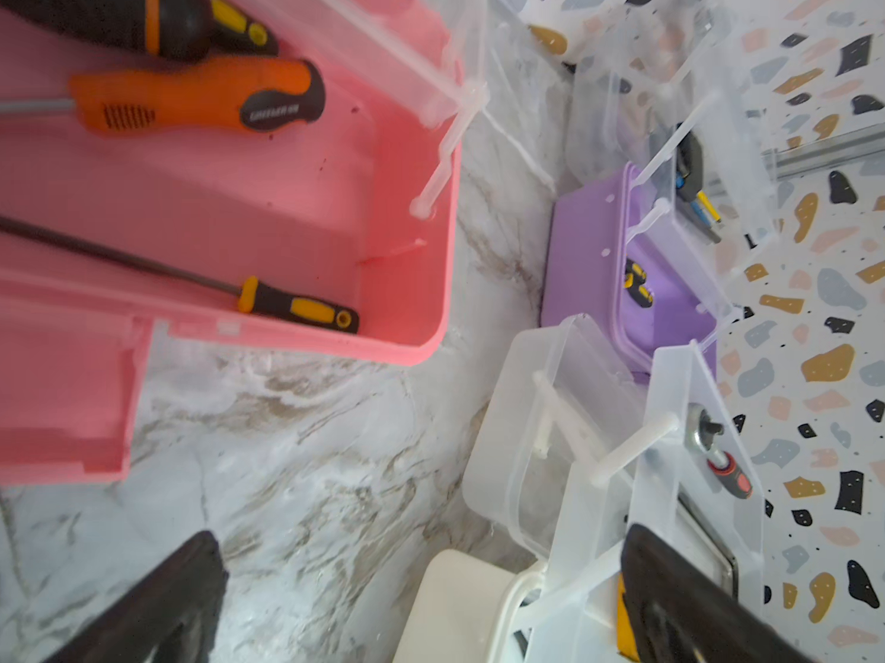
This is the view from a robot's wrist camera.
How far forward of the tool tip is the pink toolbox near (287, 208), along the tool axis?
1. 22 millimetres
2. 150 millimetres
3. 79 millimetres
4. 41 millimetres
2.
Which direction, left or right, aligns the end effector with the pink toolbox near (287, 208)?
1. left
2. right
1.
